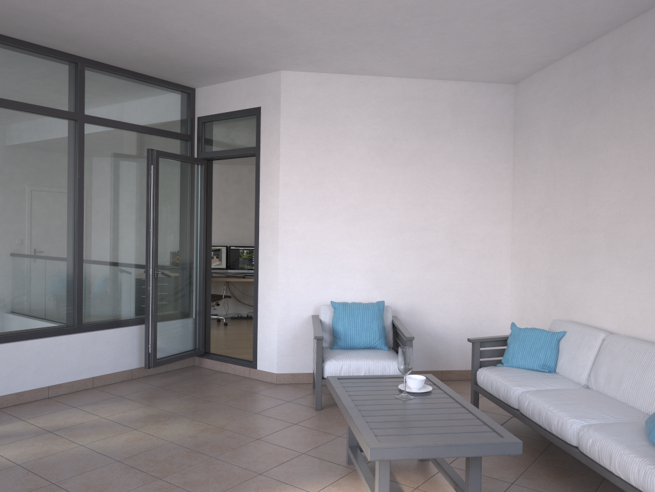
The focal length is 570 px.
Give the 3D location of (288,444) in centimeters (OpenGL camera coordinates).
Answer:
(-26, -132, -377)

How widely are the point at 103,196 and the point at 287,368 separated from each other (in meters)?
2.30

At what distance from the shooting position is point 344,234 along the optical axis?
534cm

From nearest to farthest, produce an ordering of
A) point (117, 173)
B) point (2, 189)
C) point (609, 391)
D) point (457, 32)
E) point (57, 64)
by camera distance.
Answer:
point (609, 391), point (457, 32), point (2, 189), point (57, 64), point (117, 173)

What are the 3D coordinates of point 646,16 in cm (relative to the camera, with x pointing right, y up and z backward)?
(211, 151, -375)

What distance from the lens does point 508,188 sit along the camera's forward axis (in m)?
5.57

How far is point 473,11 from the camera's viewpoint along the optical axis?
379 centimetres

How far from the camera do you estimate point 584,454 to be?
3.03m

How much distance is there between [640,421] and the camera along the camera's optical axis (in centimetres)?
310

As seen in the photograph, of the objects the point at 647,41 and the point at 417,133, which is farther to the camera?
the point at 417,133

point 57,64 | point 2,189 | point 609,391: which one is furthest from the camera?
point 57,64

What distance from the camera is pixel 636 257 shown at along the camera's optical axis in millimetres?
3810

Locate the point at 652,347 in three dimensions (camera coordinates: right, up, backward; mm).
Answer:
(1942, -605, -3387)

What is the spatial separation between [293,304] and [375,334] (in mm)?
866

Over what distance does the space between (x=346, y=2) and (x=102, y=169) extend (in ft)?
9.01

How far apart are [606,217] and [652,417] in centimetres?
174

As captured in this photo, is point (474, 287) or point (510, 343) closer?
point (510, 343)

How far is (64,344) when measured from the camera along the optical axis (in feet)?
15.8

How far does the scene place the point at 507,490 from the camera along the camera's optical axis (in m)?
3.13

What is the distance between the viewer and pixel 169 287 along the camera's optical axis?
215 inches

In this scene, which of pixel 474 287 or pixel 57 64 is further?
pixel 474 287

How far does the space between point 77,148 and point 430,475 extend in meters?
3.87

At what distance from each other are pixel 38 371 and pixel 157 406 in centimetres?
104
